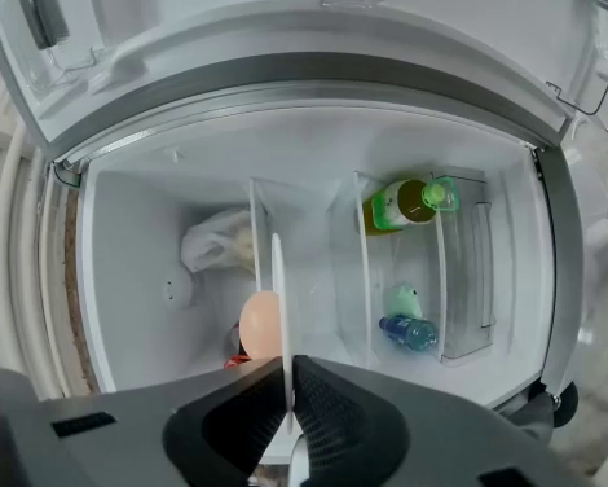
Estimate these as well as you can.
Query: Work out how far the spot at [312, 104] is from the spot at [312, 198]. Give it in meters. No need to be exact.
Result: 0.32 m
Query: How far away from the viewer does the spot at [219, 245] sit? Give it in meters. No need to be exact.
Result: 0.44 m
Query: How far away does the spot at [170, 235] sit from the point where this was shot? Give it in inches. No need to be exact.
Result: 15 in
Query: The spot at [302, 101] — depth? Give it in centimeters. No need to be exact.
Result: 19 cm
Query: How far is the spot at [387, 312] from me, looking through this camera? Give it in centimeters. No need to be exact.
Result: 54 cm
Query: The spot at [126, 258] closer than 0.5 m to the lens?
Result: Yes
